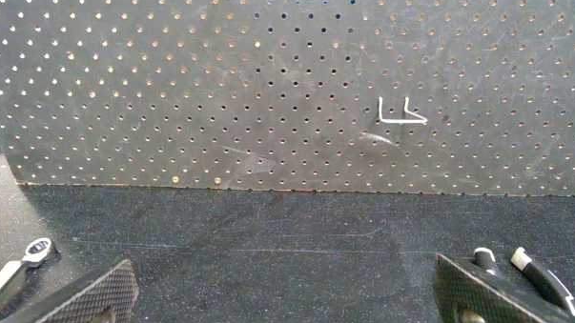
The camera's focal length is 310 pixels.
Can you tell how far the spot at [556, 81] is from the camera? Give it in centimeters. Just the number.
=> 32
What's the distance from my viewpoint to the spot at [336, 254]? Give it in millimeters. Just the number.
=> 293
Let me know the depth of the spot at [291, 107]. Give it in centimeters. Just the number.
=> 33
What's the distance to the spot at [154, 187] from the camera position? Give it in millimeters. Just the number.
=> 377
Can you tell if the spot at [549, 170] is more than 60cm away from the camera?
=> no
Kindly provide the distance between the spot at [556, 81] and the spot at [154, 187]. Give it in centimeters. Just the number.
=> 45
